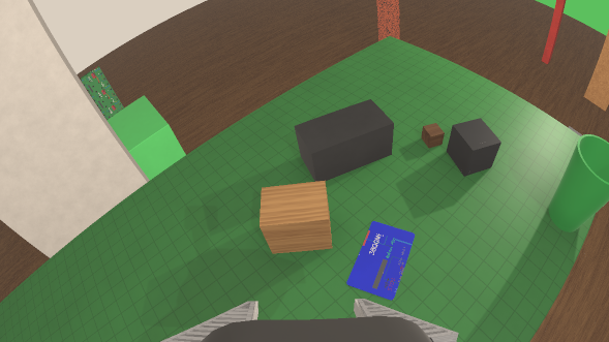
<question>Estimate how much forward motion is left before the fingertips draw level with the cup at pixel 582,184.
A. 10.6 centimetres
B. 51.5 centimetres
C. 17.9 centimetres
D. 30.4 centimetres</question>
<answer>A.</answer>
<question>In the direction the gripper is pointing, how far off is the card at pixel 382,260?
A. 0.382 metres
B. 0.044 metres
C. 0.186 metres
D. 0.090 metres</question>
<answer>C.</answer>
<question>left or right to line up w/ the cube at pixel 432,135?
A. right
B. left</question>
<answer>A.</answer>
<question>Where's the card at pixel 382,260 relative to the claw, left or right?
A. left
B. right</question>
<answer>B.</answer>
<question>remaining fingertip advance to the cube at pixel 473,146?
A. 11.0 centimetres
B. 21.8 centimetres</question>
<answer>B.</answer>
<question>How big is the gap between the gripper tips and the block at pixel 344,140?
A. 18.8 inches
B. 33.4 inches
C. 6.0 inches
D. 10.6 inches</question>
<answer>D.</answer>
